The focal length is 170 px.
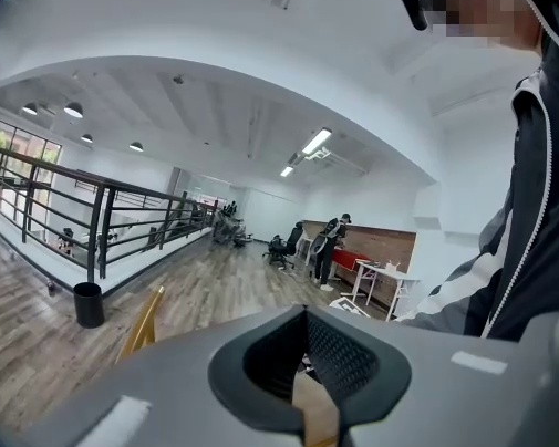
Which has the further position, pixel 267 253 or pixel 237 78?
pixel 267 253

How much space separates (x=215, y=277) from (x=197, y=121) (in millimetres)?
4804

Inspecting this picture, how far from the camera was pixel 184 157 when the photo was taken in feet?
18.381

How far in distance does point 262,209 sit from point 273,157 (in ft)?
5.918

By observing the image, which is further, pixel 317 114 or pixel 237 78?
pixel 317 114

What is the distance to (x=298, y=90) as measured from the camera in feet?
3.894

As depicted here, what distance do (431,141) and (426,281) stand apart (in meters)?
1.937

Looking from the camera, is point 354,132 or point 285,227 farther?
point 285,227

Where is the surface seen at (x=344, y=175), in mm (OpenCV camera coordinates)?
(1843, -1396, 4423)

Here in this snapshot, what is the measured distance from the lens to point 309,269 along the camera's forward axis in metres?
4.264

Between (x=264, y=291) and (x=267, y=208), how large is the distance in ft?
11.735

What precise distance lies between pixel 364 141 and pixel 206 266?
291.1 cm

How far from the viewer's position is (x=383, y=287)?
2.469 meters

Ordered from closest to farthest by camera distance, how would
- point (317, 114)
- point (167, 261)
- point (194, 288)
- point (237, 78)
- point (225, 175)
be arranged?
1. point (237, 78)
2. point (317, 114)
3. point (194, 288)
4. point (167, 261)
5. point (225, 175)

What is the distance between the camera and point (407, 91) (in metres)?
1.454

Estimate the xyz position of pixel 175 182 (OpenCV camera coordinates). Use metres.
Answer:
(-4.154, -1.633, 6.114)

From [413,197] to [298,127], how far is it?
2941 mm

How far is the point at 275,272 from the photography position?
10.995 feet

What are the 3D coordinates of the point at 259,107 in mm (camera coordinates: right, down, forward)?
(-499, -2569, 3307)

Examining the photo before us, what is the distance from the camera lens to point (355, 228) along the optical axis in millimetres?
3613

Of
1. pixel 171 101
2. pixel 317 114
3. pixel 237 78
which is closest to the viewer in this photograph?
pixel 237 78

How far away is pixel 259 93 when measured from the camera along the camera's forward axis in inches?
51.80

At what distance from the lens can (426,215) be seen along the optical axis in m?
1.723
